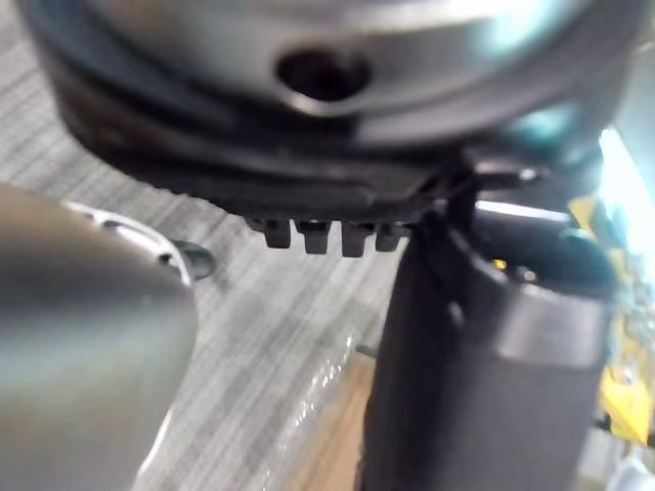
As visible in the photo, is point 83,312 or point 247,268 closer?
point 83,312

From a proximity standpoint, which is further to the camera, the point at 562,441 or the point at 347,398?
the point at 347,398

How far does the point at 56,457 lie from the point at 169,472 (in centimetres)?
63.5

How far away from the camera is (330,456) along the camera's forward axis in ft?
1.901

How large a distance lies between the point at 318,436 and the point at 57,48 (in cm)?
69.1

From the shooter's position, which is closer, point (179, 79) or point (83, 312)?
point (179, 79)

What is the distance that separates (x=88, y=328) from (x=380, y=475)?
109mm

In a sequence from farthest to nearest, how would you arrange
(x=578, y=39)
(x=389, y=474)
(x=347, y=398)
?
(x=347, y=398) → (x=389, y=474) → (x=578, y=39)

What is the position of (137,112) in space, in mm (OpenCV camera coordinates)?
(-30, -23, 46)

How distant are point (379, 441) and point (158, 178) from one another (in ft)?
0.237

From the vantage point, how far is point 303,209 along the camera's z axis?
6.5 cm

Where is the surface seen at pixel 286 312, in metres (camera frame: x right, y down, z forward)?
(-0.120, 0.109, 0.677)

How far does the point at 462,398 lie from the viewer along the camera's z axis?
0.162 feet

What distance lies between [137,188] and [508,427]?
64.0 centimetres

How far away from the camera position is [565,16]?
0.119 feet

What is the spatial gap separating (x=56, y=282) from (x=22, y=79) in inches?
24.07

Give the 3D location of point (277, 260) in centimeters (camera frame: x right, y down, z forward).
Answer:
(-13.4, -0.6, 65.8)

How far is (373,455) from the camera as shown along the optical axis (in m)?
0.073

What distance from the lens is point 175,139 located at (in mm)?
49

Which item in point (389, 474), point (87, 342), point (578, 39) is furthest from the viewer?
point (87, 342)

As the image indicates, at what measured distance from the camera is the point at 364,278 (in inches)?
30.68

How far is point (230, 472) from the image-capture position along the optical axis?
64.2 centimetres

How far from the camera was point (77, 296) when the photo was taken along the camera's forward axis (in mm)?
111
